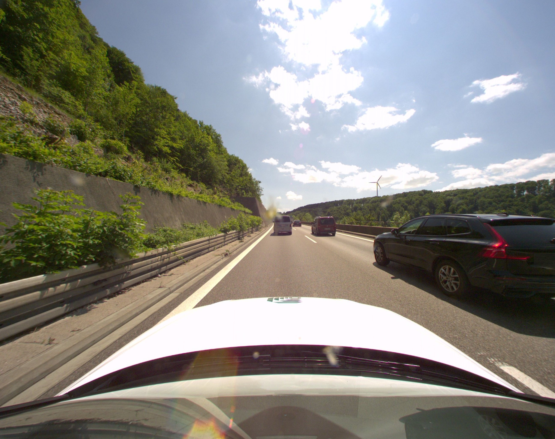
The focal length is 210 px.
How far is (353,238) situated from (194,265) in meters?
13.1

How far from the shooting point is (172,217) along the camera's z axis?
9711mm

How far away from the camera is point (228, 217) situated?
66.8ft

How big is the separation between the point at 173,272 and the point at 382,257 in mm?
6301

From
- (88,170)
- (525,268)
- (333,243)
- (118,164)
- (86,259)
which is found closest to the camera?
(525,268)

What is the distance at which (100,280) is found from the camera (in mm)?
3577

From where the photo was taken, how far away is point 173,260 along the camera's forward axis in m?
6.13

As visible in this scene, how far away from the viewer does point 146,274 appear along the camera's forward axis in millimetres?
4856

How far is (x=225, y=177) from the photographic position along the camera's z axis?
4746 cm

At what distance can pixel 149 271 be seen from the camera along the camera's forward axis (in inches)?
197

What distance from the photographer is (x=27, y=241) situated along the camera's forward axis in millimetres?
3473

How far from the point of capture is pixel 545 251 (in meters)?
2.80

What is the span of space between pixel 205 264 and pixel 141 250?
8.33ft

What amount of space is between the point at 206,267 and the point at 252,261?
1.68 metres

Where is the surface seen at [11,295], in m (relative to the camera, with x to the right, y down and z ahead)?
(-3.25, 0.92, 2.50)

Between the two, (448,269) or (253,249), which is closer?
(448,269)

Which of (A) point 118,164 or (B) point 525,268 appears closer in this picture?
(B) point 525,268

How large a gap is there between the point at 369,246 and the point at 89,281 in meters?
11.5

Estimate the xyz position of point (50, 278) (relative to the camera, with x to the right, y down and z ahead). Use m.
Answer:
(-3.15, 0.81, 2.84)

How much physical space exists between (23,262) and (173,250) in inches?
115

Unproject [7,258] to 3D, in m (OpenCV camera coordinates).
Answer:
(-3.81, 0.55, 2.89)

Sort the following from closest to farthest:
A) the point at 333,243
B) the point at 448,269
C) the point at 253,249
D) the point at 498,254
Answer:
the point at 498,254 < the point at 448,269 < the point at 253,249 < the point at 333,243

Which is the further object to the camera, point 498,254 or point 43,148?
point 43,148
